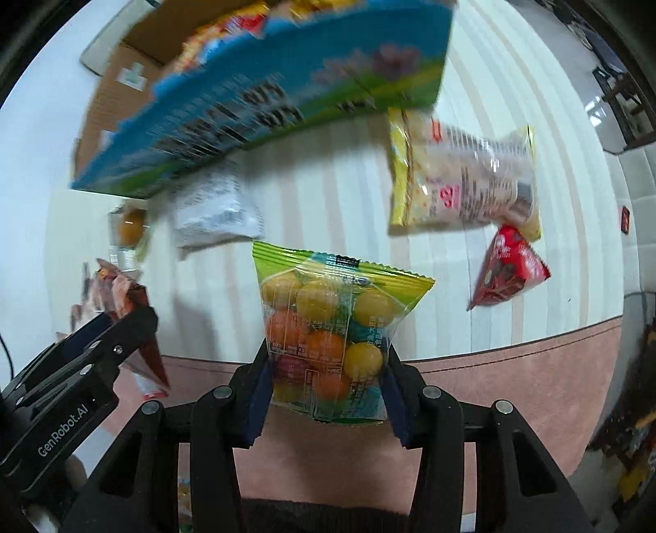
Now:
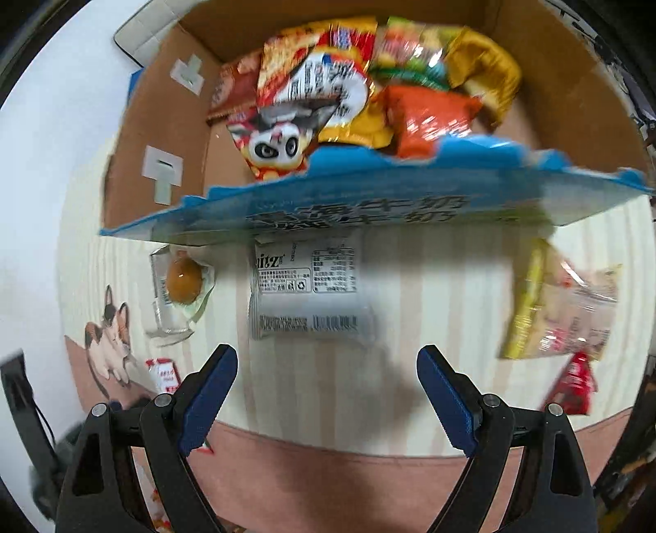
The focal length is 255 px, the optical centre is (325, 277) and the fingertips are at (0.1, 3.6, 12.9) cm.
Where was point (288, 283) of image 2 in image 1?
[191, 198]
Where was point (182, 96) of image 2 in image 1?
[127, 93]
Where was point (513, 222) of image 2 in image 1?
[367, 108]
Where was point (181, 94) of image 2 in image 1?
[127, 92]
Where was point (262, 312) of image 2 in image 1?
[177, 228]
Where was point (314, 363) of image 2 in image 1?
[221, 271]
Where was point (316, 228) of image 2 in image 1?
[213, 156]
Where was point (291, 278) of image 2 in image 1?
[193, 194]
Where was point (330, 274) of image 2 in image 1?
[218, 183]
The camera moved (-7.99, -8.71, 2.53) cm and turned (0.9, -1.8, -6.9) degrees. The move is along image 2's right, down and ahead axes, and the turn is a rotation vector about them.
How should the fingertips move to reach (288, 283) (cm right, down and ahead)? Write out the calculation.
Match in image 1: (191, 198)
Lens distortion: too large to triangulate
Depth by eye: about 19.4 cm
Right of the camera = (x - centre x) * depth / focal length = (288 - 325) * 19.4 / 255 = -2.8 cm
Down from the camera = (y - centre y) * depth / focal length = (283 - 277) * 19.4 / 255 = 0.5 cm
Offset = (right, down, depth) - fingertips = (-2.8, 0.5, 19.4) - (0.1, 3.6, 12.9) = (-2.9, -3.1, 6.5) cm
Is that point where the fingertips would close? no
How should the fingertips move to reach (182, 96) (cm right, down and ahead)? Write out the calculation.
Match in image 1: (127, 93)
Lens distortion: too large to triangulate
Depth by eye: about 16.6 cm
Right of the camera: about -13.7 cm
Down from the camera: about -17.3 cm
Offset = (right, down, depth) - fingertips = (-13.7, -17.3, 16.6) - (0.1, 3.6, 12.9) = (-13.8, -20.9, 3.7) cm
Is that point where the fingertips would close? no
